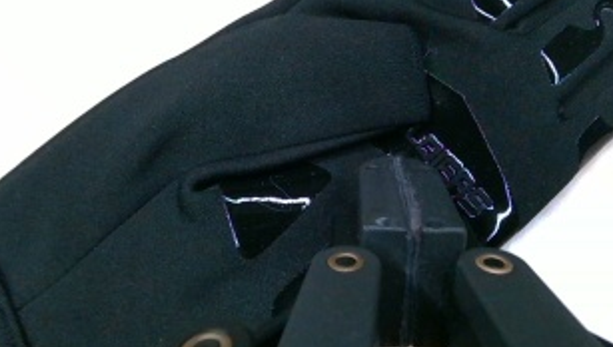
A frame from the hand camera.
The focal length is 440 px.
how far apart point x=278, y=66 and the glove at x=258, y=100 ~0.017 m
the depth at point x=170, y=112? ~0.100 m
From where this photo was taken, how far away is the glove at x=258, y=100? ~0.100 m
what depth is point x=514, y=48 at ~0.116 m
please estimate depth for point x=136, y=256 ~0.098 m
